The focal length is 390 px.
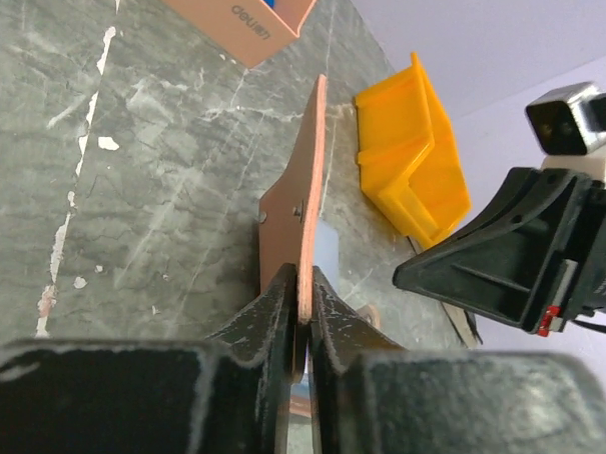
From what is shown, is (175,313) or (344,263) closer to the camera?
(175,313)

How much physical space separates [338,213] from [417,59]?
0.694ft

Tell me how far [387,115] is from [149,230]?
0.30 meters

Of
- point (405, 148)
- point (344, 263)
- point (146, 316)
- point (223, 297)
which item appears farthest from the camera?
point (405, 148)

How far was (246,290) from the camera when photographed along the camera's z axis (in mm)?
205

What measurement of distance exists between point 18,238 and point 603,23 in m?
0.82

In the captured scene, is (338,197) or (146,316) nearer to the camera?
(146,316)

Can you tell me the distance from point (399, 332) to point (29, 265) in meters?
0.30

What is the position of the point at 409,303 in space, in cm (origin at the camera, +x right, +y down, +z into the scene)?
(10.9, 7.9, 40.2)

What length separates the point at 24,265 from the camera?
12.3 cm

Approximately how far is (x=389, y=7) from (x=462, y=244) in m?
0.50

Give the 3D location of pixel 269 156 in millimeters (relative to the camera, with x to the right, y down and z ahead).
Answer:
(-22, -47, 264)

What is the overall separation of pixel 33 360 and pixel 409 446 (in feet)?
0.11

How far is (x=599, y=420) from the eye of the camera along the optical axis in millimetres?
33

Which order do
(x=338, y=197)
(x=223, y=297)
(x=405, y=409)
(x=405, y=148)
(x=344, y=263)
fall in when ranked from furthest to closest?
(x=405, y=148)
(x=338, y=197)
(x=344, y=263)
(x=223, y=297)
(x=405, y=409)

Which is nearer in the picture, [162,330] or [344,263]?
[162,330]

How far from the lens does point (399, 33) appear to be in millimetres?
639

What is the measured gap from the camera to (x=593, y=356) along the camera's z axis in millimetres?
536

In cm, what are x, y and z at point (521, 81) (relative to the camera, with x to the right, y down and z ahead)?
(40.3, -26.9, 71.6)

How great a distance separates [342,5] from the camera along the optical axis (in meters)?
0.54

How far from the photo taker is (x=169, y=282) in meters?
0.17

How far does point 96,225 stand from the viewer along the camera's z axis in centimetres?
14.7

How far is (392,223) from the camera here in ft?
1.38
